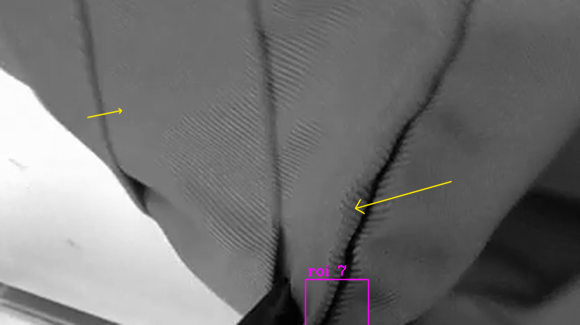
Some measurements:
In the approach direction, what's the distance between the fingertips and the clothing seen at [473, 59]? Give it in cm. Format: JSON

{"estimate_cm": 1.6}

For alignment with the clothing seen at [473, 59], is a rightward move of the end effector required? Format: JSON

{"estimate": true}

